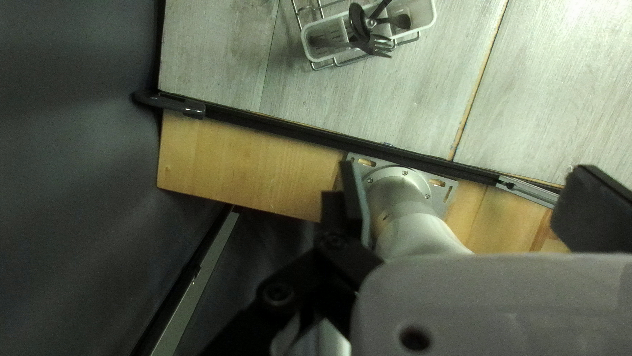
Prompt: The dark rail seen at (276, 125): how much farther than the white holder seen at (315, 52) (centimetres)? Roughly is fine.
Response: around 10 cm

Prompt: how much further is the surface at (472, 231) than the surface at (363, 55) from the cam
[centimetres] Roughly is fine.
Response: around 11 cm

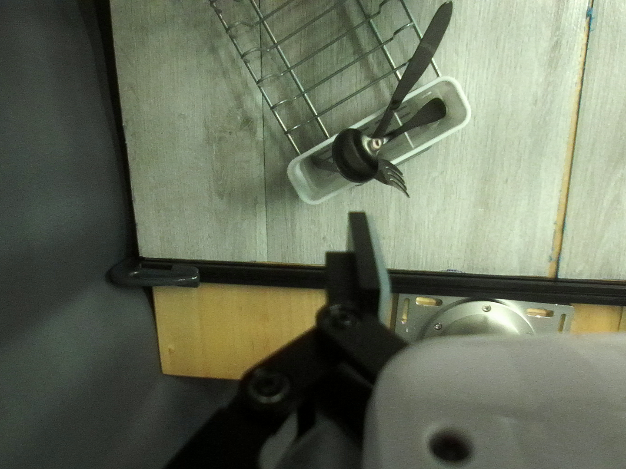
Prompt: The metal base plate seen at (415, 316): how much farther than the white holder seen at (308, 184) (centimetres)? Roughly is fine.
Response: around 11 cm

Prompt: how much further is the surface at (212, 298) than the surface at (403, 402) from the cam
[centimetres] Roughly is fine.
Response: around 49 cm

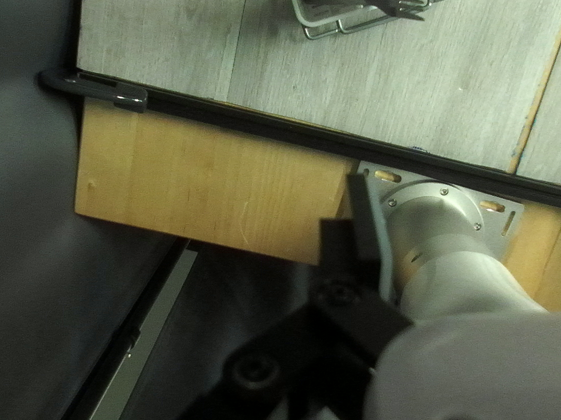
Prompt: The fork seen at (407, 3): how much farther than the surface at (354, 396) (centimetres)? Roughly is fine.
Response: around 29 cm

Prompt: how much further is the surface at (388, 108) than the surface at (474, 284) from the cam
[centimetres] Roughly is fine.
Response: around 17 cm

